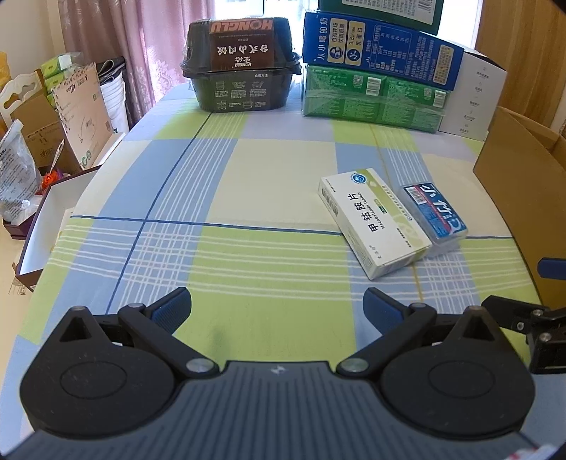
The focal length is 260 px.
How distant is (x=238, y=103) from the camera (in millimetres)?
427

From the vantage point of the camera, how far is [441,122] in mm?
422

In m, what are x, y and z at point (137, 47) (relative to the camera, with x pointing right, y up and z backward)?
(-0.759, 0.966, -1.039)

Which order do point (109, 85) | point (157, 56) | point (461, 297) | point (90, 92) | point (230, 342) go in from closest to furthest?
point (230, 342)
point (461, 297)
point (90, 92)
point (109, 85)
point (157, 56)

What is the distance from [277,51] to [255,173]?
22.0cm

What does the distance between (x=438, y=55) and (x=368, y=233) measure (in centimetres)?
35.3

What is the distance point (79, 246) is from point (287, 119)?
369 mm

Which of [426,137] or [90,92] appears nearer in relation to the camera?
[426,137]

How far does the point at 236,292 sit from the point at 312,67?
356 millimetres

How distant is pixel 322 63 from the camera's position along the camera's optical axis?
1.183 feet

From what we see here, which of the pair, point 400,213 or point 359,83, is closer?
point 400,213

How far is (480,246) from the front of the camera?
25.3 centimetres

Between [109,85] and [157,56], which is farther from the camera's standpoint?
[157,56]

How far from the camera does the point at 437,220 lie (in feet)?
0.778

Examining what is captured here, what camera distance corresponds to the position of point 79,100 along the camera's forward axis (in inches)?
30.08

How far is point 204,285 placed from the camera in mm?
224

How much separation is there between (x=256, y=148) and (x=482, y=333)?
1.147ft

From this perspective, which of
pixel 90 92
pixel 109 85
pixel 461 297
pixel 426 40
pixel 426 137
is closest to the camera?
pixel 461 297

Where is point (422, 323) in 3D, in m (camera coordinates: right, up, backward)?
(0.050, -0.034, -0.077)

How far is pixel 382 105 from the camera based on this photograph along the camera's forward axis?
395 millimetres

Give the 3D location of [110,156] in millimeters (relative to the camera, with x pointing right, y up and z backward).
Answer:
(-272, 112, -357)

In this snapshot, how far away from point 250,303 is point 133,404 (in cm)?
17.5

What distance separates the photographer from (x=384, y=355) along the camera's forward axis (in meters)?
0.063
